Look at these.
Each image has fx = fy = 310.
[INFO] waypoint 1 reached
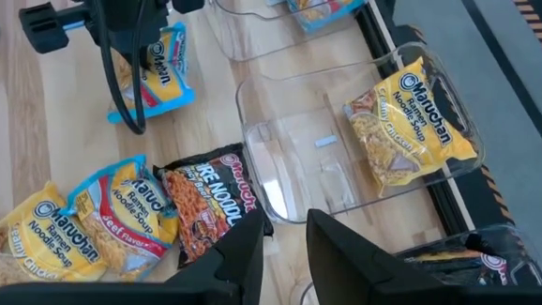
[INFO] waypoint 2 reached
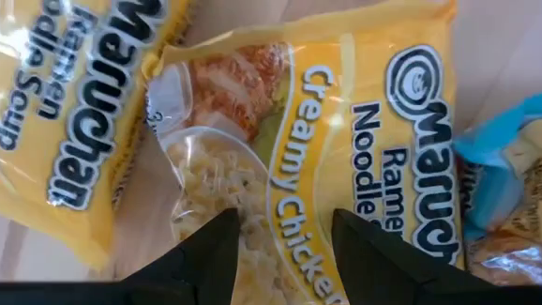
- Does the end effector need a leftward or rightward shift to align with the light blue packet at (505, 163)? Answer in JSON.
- {"result": "right"}
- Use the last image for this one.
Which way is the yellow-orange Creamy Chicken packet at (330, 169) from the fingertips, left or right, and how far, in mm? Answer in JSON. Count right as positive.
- {"right_mm": 14}
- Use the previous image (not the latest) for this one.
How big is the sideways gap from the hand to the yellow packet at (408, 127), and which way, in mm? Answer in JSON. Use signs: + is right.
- {"right_mm": 181}
